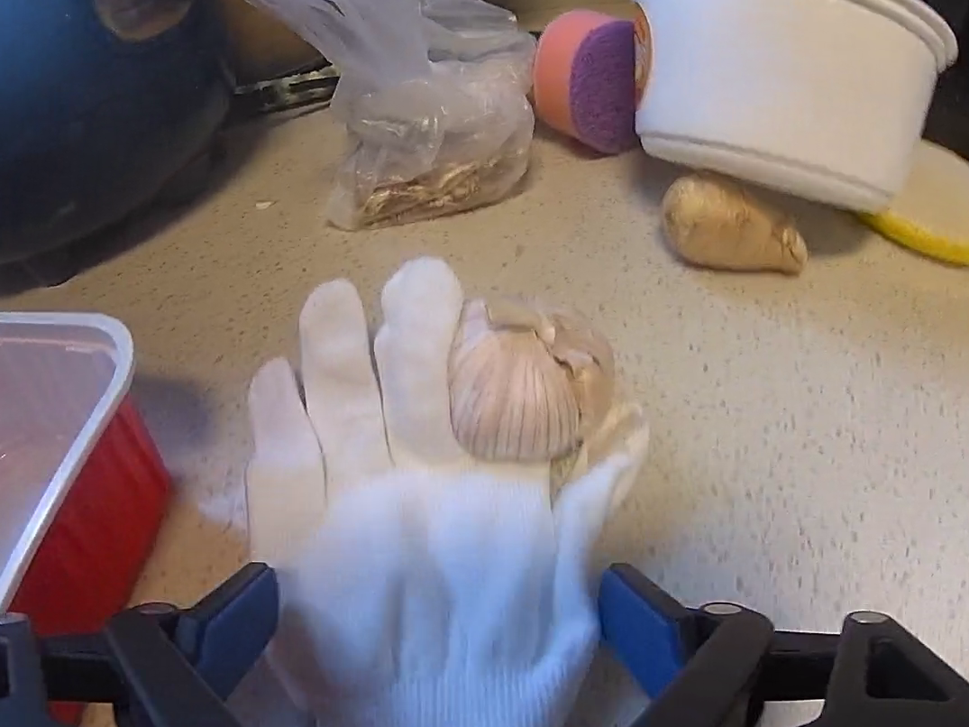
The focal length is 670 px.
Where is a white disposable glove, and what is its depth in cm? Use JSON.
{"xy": [436, 586], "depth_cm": 13.7}
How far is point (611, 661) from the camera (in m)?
0.137
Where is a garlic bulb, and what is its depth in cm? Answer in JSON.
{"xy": [531, 375], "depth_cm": 16.4}
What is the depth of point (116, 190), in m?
0.272
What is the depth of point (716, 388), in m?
0.207
